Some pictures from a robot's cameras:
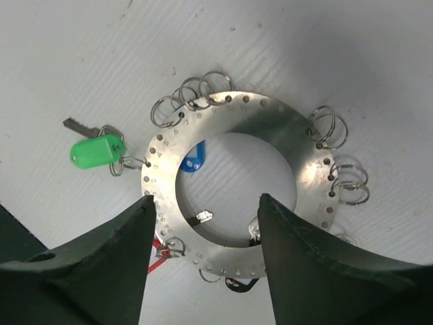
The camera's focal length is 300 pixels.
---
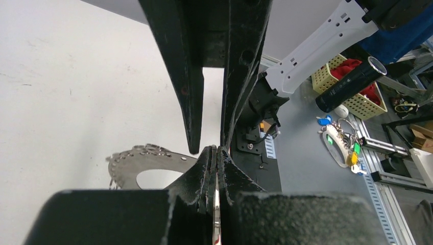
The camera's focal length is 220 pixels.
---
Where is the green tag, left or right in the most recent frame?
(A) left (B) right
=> (B) right
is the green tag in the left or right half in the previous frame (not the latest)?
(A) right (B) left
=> (B) left
